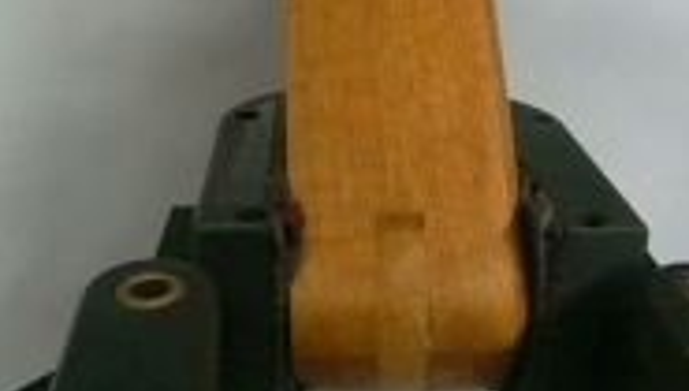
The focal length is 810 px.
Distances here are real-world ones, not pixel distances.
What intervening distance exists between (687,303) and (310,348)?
0.03m

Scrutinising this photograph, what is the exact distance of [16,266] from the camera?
0.18 meters

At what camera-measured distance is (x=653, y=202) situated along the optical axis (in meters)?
0.24

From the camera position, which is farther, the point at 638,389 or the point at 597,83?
the point at 597,83

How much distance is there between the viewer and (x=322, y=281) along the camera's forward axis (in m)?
0.07

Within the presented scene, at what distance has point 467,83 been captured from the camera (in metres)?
0.08

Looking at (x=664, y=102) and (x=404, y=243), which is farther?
(x=664, y=102)

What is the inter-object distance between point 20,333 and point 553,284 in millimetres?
133

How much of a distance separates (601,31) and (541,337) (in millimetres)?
208

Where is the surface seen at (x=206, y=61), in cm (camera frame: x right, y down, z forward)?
(-3.8, -3.7, 21.8)

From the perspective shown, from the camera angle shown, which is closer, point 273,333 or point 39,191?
point 273,333

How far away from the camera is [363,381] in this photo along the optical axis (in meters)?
0.08

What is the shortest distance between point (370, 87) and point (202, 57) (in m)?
0.15

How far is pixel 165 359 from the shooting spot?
0.213 ft

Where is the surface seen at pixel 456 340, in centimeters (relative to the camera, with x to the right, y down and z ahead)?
(1.0, 1.3, 7.6)

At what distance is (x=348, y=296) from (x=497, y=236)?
0.051 feet

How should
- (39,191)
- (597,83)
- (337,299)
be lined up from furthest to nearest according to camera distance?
(597,83) → (39,191) → (337,299)

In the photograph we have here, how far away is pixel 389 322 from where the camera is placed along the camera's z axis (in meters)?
0.07

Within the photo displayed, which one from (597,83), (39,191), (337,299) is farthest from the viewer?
(597,83)

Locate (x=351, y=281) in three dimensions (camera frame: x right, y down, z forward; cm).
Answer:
(0.1, 0.8, 7.5)

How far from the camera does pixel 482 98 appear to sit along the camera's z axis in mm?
82

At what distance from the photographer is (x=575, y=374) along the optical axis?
80 millimetres
